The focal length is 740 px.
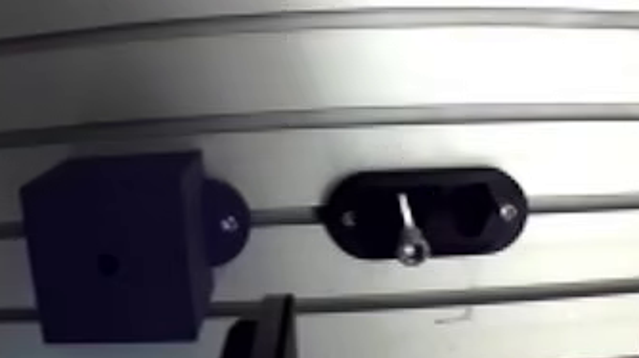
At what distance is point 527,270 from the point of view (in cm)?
38.9

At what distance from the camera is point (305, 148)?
375 millimetres

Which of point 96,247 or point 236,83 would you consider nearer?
point 96,247

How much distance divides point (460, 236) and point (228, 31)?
15.4 centimetres

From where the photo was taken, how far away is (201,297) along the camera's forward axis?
13.33 inches

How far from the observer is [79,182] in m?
0.314

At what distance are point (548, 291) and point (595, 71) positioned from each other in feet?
0.412

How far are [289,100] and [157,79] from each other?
0.224 feet

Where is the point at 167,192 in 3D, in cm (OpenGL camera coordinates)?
(-6.4, -0.5, -30.7)

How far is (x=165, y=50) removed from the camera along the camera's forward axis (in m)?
0.363

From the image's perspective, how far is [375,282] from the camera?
389 millimetres

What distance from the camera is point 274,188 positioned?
0.379 metres

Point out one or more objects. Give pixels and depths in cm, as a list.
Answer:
- short silvery bolt (406, 228): 34.3 cm
- dark square block (113, 242): 31.1 cm

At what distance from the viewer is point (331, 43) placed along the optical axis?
364 mm

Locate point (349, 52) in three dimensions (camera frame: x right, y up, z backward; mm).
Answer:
(15, 63, -365)

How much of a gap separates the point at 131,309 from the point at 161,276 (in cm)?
2.2

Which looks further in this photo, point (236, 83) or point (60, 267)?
point (236, 83)

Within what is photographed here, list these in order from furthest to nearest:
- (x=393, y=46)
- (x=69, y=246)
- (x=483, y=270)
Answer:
(x=483, y=270), (x=393, y=46), (x=69, y=246)
